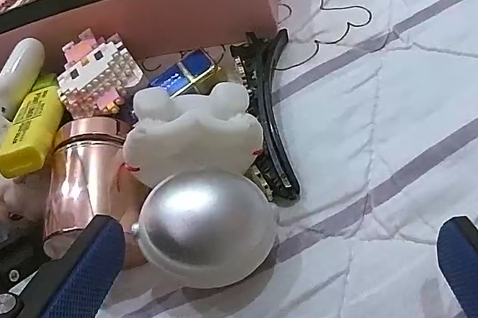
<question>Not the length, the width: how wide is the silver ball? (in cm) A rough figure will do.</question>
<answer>5</answer>
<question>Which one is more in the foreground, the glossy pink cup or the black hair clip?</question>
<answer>glossy pink cup</answer>
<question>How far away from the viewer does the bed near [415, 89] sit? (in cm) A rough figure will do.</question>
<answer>17</answer>
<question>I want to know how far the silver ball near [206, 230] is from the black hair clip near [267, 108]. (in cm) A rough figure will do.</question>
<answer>7</answer>
